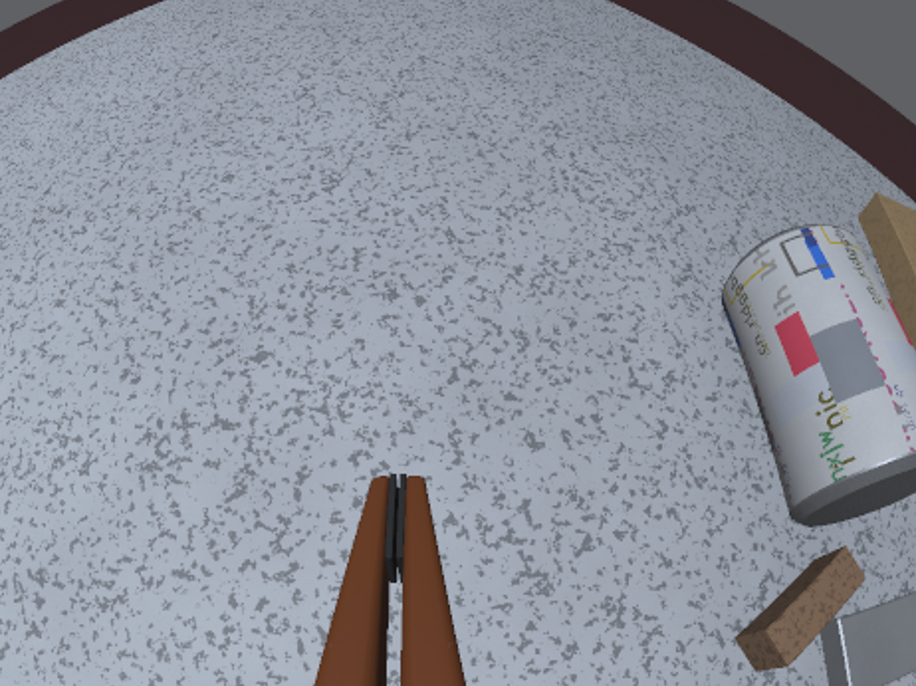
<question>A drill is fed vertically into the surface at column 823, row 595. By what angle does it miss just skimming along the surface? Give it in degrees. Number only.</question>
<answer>90</answer>
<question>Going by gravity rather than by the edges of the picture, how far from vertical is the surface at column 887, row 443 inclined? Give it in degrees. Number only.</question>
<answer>55</answer>
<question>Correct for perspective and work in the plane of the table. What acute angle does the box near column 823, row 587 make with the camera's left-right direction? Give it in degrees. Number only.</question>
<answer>30</answer>
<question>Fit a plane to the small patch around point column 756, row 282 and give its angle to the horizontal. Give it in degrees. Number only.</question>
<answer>73</answer>
